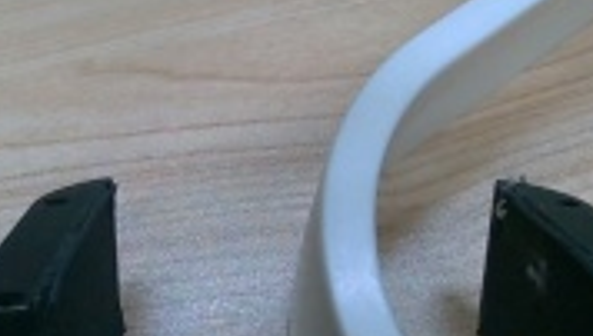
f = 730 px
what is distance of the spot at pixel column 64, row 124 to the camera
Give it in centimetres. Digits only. 12.3
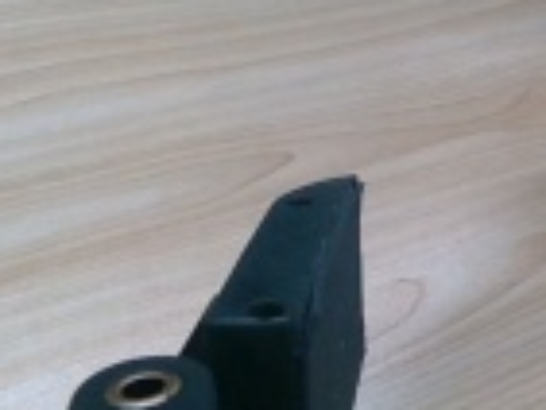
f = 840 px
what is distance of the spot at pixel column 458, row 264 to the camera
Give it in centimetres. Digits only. 25.2
